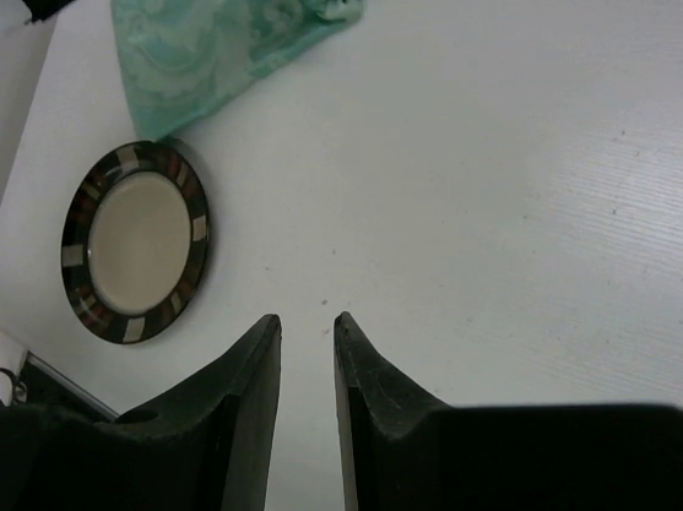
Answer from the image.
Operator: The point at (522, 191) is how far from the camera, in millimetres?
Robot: Around 380 mm.
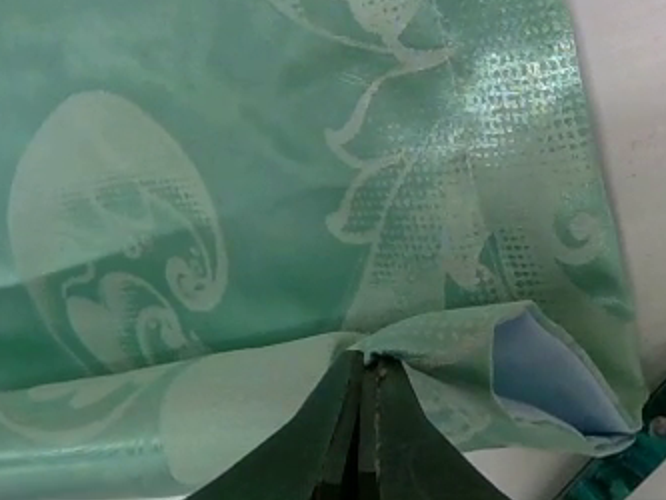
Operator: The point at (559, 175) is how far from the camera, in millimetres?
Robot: Around 170 mm.
